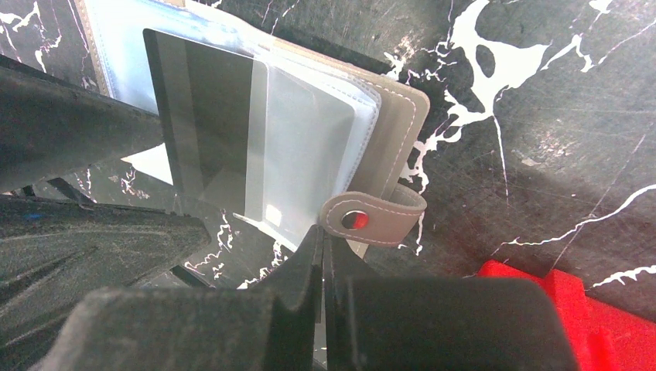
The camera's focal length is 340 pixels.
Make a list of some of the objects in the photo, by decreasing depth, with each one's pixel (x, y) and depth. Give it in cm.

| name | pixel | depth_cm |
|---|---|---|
| beige leather card holder | [391, 209] | 11.7 |
| red plastic object | [602, 336] | 10.7 |

